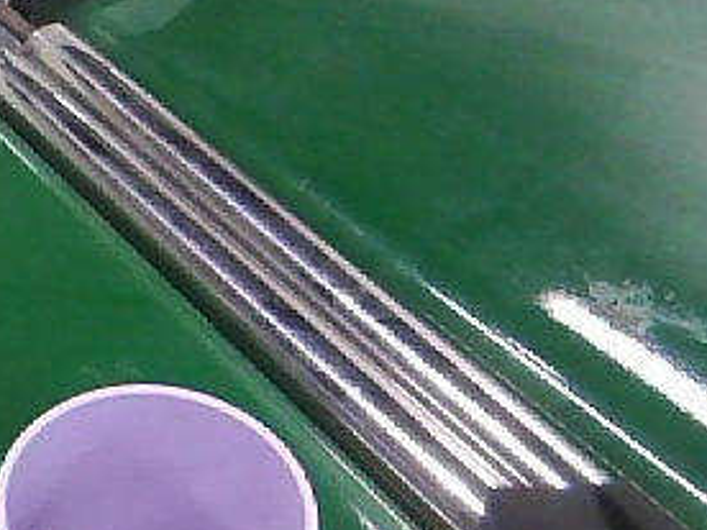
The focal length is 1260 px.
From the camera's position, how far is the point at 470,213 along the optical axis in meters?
0.60

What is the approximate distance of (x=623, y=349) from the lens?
0.55m

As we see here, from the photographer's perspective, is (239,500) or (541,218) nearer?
(239,500)

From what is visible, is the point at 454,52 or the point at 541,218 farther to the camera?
the point at 454,52

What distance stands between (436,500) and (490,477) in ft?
0.08

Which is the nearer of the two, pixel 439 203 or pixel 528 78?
pixel 439 203

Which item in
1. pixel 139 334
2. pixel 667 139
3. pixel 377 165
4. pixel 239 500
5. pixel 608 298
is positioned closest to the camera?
pixel 239 500

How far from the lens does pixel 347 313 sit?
533 mm

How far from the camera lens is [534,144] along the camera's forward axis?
0.66 meters

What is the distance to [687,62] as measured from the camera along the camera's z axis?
30.26 inches

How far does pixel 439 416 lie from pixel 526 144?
21.2 cm

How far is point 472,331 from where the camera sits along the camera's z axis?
0.54 m

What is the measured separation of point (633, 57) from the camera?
0.76 m

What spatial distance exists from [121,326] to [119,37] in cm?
22.9

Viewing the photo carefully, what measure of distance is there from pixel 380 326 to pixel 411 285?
0.03 meters

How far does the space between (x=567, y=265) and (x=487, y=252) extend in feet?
0.12

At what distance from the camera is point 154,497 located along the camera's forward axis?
0.35m

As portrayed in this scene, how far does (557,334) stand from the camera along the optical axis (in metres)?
0.55

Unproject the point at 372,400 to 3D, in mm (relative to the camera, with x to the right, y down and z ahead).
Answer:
(7, 53, 496)

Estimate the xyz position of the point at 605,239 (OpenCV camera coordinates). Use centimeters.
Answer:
(11.6, -1.2, 61.0)

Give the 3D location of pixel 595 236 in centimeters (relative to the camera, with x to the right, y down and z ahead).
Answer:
(11.2, -1.3, 61.0)

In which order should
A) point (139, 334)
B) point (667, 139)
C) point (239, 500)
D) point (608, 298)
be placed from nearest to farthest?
point (239, 500), point (139, 334), point (608, 298), point (667, 139)

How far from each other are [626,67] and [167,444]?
48.6 centimetres
